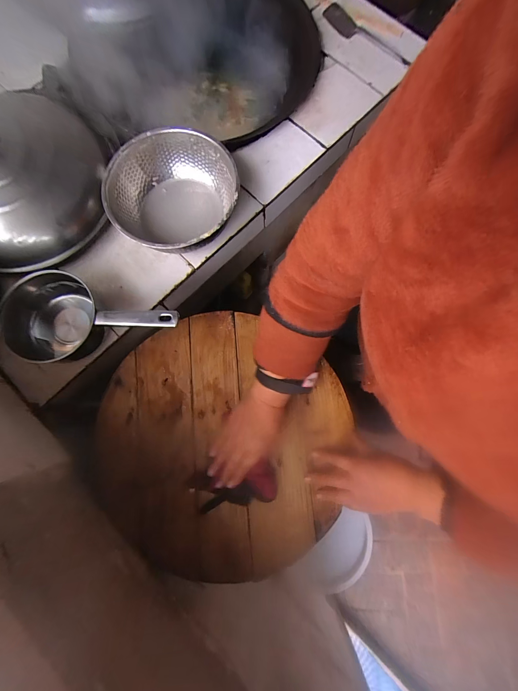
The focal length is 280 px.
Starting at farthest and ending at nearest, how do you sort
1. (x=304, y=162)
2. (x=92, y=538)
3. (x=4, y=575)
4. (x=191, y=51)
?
(x=191, y=51)
(x=304, y=162)
(x=92, y=538)
(x=4, y=575)

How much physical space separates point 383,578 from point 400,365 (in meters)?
1.256

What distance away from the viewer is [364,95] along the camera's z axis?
0.642m

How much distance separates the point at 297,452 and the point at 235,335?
9.45 inches

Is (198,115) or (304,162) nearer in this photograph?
(304,162)

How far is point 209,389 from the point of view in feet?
1.657

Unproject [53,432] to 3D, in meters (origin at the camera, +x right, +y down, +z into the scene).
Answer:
(-0.377, 0.159, 0.510)

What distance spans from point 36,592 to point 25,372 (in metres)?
0.359

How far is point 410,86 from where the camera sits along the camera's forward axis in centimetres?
16.4

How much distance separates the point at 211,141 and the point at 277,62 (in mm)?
369

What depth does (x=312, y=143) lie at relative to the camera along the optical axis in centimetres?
61.8

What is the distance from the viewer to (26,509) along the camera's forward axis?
0.371 m

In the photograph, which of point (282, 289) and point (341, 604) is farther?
point (341, 604)

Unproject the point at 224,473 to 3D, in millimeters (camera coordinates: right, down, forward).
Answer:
(-56, 210, 457)

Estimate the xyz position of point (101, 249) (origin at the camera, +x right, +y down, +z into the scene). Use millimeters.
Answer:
(-323, -197, 570)

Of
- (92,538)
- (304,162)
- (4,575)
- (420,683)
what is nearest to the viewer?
(4,575)

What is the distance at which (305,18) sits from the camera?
2.092 ft

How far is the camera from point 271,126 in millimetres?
608

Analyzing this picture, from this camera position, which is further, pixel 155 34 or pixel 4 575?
pixel 155 34

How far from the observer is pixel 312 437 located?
19.52 inches

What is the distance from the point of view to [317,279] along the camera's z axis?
11.79 inches

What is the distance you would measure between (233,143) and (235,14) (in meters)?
0.351

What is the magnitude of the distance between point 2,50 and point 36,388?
0.737 metres
